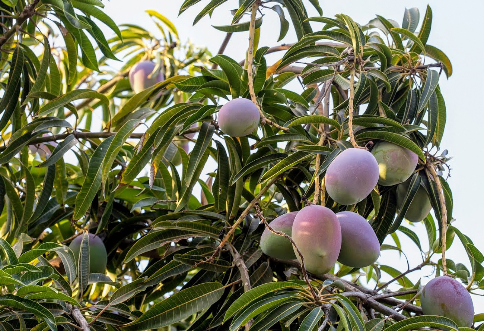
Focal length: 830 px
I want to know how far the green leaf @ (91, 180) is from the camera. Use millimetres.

About 1559 millimetres

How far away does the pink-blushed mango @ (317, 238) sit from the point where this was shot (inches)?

About 48.3 inches

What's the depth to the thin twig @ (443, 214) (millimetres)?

About 1380 millimetres

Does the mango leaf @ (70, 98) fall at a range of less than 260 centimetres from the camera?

Yes

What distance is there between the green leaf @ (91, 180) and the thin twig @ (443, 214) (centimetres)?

About 64.4 centimetres

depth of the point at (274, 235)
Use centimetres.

About 134.0 centimetres

